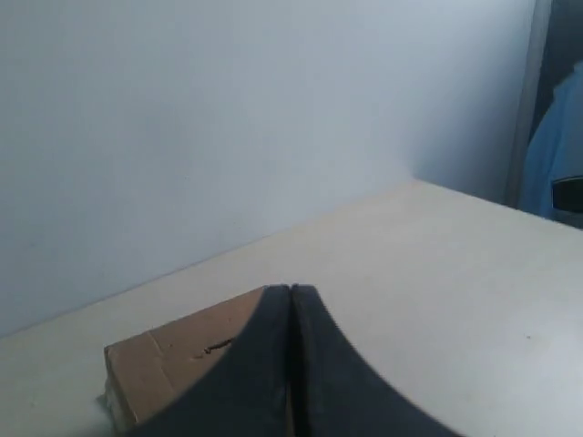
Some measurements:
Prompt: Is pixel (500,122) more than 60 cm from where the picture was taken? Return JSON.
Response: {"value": true}

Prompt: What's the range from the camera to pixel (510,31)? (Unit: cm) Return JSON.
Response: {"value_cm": 129}

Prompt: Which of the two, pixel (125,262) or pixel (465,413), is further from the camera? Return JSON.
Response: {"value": "pixel (125,262)"}

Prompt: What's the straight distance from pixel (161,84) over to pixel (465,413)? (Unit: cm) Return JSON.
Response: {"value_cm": 59}

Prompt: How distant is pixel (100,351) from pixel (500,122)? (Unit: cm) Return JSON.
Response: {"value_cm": 132}

